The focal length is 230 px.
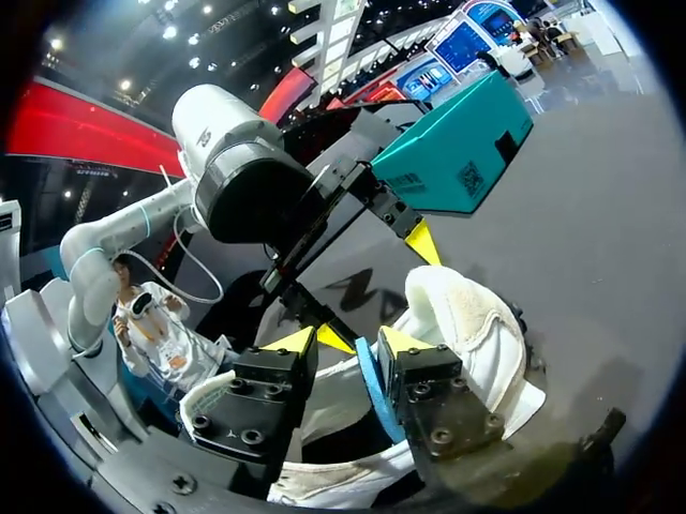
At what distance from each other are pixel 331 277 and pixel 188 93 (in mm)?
524

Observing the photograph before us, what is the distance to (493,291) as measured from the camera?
0.608 ft

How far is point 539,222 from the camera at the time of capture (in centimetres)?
18.5

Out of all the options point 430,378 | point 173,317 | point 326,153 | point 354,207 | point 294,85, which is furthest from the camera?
point 294,85

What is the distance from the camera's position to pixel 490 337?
0.075m

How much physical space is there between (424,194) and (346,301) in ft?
0.817

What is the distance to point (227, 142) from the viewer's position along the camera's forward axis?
170mm

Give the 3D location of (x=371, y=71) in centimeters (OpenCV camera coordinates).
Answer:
(79.9, -599.5, 606.4)

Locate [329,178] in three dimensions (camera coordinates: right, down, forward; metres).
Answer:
(-0.013, -0.050, 0.161)

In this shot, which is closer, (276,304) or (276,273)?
(276,273)

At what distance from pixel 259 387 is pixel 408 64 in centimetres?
858.8

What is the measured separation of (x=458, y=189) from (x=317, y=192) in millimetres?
235

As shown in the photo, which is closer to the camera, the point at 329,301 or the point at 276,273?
the point at 276,273

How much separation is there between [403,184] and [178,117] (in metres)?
0.418

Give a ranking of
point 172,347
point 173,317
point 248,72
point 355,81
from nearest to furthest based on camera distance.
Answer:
point 172,347 < point 173,317 < point 248,72 < point 355,81

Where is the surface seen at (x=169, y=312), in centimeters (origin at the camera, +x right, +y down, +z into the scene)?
(-93.1, 34.4, 88.5)

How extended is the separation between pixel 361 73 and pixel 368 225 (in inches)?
310.59

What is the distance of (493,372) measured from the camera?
0.070 metres

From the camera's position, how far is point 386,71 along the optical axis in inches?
240.37

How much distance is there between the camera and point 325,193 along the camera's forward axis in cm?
16.4

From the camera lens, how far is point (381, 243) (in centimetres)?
51.8

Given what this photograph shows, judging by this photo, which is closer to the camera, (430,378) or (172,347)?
(430,378)

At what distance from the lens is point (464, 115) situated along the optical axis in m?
0.277
